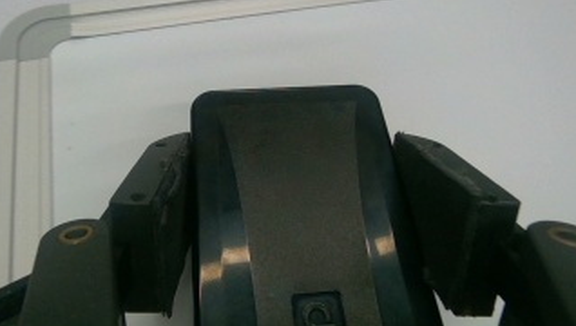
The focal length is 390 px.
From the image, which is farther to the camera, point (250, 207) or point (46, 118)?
point (46, 118)

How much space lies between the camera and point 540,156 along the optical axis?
0.488ft

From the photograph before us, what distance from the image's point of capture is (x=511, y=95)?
160 mm

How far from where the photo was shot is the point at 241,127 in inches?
3.51

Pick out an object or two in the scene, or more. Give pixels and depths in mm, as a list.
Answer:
- eraser (294, 230): 78 mm

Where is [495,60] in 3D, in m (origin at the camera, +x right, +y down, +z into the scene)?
(0.083, -0.042, 0.166)

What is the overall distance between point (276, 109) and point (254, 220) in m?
0.028

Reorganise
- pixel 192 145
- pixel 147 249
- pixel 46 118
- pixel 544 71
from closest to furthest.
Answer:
1. pixel 147 249
2. pixel 192 145
3. pixel 46 118
4. pixel 544 71

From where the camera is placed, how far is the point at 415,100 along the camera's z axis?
0.151m

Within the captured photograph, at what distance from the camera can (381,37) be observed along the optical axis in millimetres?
162

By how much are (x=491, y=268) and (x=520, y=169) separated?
86 mm

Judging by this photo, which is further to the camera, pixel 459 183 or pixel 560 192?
pixel 560 192

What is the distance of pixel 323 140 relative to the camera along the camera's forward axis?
90 millimetres

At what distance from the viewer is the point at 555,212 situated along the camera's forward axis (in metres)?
0.139

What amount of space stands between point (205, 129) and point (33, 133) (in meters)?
0.068

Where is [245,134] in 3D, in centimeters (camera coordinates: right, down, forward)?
(-1.0, -0.6, 8.8)

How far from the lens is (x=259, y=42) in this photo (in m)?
0.151

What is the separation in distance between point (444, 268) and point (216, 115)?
57 millimetres
